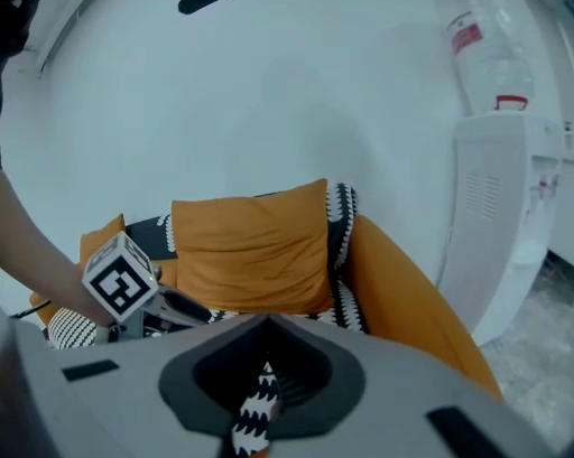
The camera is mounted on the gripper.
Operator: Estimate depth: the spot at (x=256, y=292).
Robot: Approximately 42.1 centimetres.
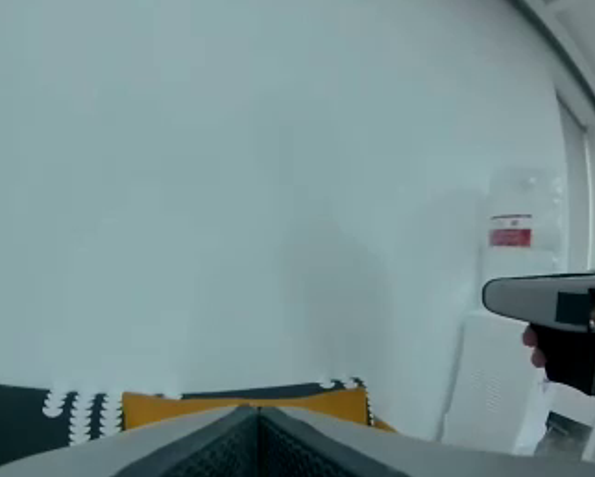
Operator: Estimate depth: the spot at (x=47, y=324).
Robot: Approximately 44.0 centimetres.
